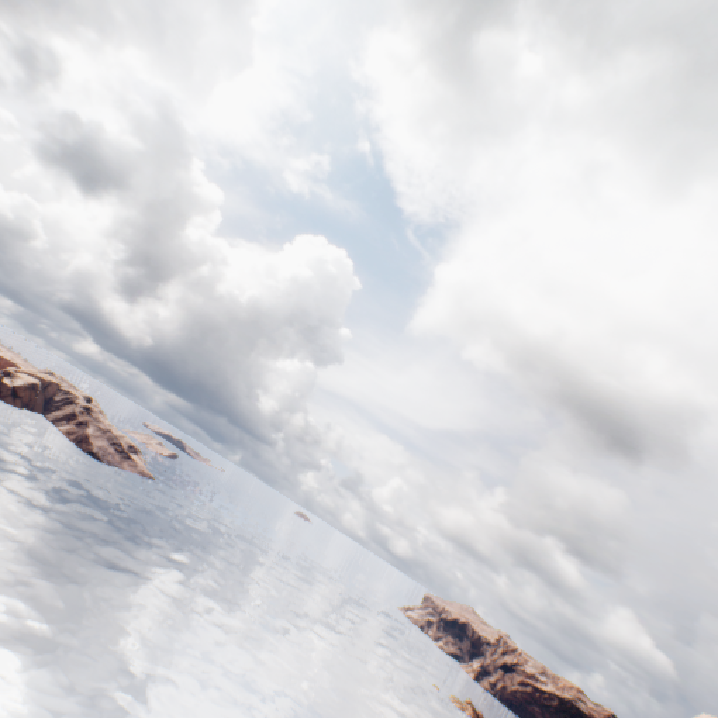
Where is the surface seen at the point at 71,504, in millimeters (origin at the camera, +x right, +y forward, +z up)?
(-50565, 77557, -24853)

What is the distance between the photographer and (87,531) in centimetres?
7139

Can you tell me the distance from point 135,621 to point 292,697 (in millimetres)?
23172

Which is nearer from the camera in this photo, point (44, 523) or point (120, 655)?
point (120, 655)

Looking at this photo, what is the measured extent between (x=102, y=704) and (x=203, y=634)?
2556 centimetres

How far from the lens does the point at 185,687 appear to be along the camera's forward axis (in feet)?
161

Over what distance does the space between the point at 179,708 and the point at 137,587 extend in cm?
2307

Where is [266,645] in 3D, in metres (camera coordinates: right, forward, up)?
(-15.03, 73.60, -44.29)

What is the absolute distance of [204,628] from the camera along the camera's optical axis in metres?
65.2

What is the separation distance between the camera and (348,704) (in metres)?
72.0

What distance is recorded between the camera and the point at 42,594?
4810 centimetres

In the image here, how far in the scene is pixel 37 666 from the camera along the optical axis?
38215 millimetres

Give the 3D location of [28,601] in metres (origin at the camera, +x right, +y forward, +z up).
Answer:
(-33.57, 45.46, -24.16)

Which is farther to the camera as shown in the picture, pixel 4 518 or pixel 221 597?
pixel 221 597

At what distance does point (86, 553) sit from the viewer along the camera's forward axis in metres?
63.6

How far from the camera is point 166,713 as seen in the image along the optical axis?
143 feet

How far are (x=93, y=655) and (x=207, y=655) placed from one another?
58.4 ft

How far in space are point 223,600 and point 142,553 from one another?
628 inches

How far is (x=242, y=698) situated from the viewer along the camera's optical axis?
54.3 m

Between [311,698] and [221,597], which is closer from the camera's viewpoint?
[311,698]

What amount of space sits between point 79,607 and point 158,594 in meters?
17.0

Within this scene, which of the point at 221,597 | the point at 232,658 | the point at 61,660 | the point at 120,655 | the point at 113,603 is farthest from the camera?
the point at 221,597

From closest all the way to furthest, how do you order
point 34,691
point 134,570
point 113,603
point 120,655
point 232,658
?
point 34,691
point 120,655
point 113,603
point 232,658
point 134,570
